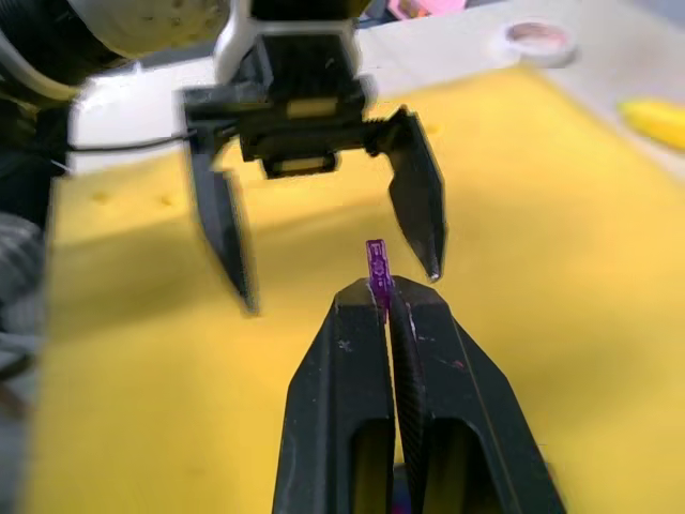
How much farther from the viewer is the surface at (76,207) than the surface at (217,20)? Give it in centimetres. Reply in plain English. The additional distance from the camera to the surface at (76,207), beyond the surface at (217,20), is 14.0 cm.
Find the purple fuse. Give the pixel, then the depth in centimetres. (377,260), 10.0 cm
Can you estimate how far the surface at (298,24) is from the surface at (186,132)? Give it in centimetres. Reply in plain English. The surface at (186,132) and the surface at (298,24) sit about 5.9 cm from each other.
